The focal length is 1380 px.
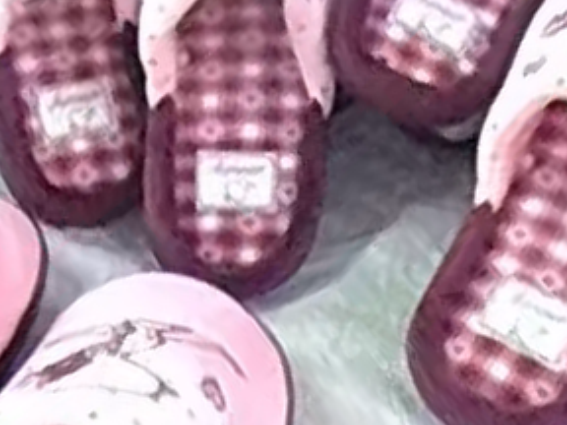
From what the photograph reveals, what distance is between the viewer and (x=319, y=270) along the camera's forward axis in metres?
0.598

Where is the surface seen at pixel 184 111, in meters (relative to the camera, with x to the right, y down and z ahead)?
(-0.043, -0.043, 0.591)

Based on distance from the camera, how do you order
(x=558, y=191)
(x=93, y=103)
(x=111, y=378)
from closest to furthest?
1. (x=111, y=378)
2. (x=558, y=191)
3. (x=93, y=103)

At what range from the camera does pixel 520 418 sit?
20.63 inches

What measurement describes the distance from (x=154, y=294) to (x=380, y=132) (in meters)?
0.173

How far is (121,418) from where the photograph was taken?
1.367 ft

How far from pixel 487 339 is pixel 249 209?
0.383ft

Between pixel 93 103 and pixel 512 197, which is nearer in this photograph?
pixel 512 197

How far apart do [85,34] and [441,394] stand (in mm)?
225

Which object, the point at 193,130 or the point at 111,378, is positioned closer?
the point at 111,378

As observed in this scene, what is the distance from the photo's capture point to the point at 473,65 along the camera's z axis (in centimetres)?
57.3

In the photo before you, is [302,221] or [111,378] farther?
[302,221]

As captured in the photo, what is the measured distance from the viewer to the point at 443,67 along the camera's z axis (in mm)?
571

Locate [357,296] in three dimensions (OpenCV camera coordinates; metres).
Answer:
(0.030, 0.035, 0.586)

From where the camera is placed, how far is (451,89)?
567mm

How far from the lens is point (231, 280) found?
23.03 inches

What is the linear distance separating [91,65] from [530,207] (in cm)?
20.2

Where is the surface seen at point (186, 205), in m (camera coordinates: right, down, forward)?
(-0.041, -0.003, 0.588)

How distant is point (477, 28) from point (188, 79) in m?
0.123

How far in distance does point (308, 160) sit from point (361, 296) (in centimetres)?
6.1

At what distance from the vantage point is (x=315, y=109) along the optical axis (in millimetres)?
597

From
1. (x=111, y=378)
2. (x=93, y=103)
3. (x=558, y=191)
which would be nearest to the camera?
(x=111, y=378)

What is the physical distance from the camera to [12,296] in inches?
20.56
